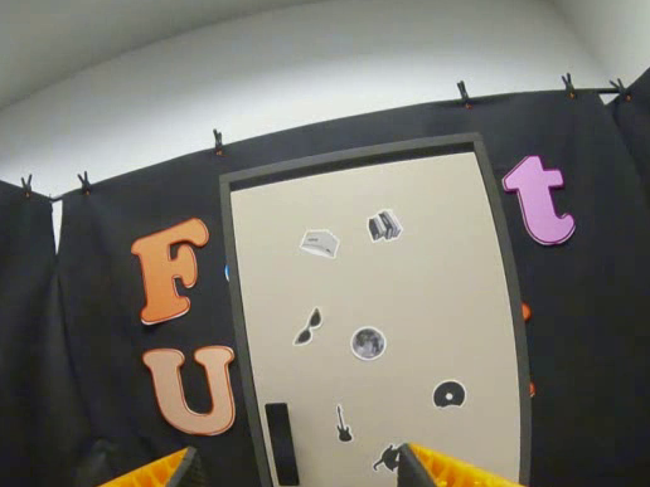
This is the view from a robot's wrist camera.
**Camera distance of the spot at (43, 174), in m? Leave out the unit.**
1.442

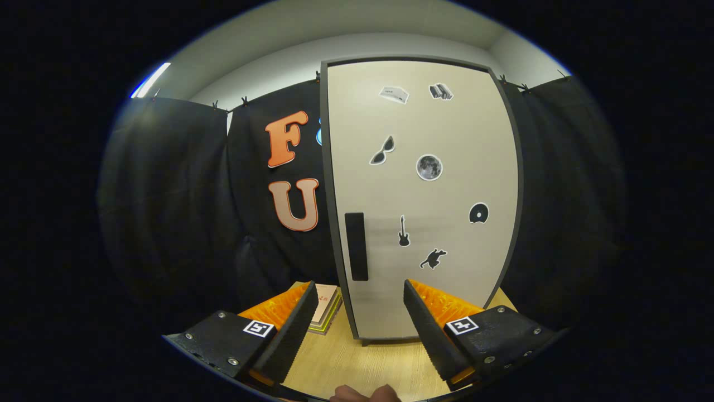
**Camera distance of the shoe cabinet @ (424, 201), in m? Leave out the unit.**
0.269

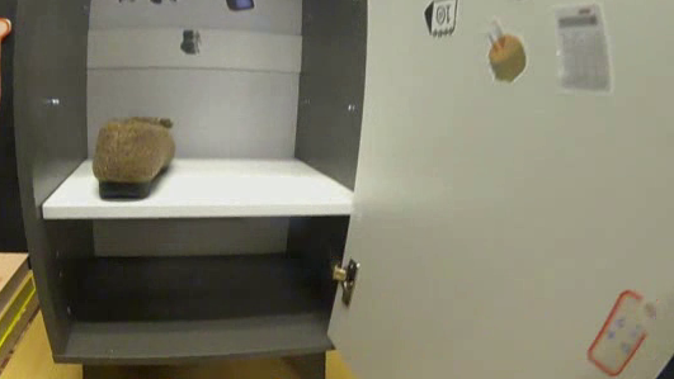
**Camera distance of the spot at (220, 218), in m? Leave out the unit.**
0.639

